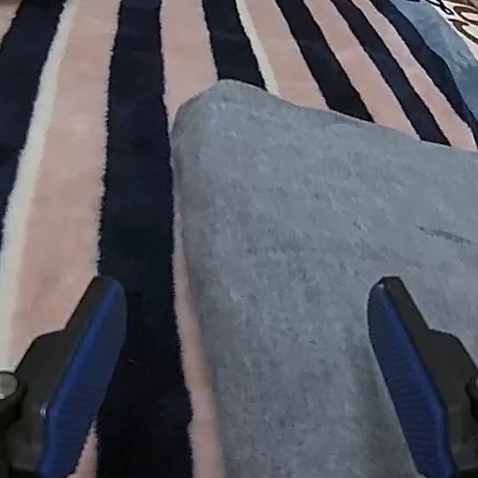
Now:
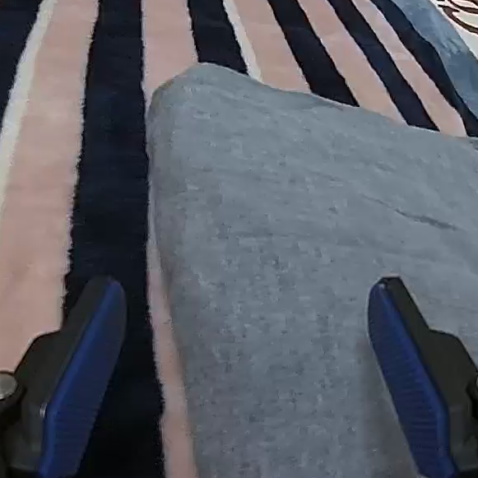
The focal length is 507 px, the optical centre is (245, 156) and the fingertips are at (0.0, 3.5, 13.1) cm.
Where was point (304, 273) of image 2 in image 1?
[330, 286]
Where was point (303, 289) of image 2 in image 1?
[329, 301]
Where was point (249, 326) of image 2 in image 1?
[279, 336]
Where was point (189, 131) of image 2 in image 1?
[217, 148]
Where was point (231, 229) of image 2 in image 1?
[260, 244]
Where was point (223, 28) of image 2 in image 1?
[240, 42]
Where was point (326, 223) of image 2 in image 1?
[349, 238]
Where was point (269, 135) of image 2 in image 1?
[293, 152]
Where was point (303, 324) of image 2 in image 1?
[330, 334]
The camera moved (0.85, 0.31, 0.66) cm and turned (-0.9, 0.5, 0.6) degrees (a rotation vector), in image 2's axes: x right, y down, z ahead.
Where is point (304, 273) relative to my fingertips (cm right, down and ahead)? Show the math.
In image 1: (330, 286)
Lens distortion: too large to triangulate
Depth by eye ~ 15.5 cm
Right of the camera = (x - centre x) * depth / focal length = (304 - 245) * 15.5 / 507 = 1.8 cm
Down from the camera = (y - centre y) * depth / focal length = (273 - 156) * 15.5 / 507 = 3.6 cm
Offset = (right, down, depth) - fingertips = (1.8, 3.6, 15.5) - (0.0, 3.5, 13.1) = (1.8, 0.1, 2.4) cm
Would closing now pinch that exact spot? no
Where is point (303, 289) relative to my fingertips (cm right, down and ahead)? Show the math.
In image 1: (329, 301)
Lens distortion: too large to triangulate
Depth by eye ~ 15.0 cm
Right of the camera ~ 1.8 cm
Down from the camera ~ 4.1 cm
Offset = (right, down, depth) - fingertips = (1.8, 4.1, 15.0) - (0.0, 3.5, 13.1) = (1.8, 0.6, 1.9) cm
Would closing now pinch that exact spot? no
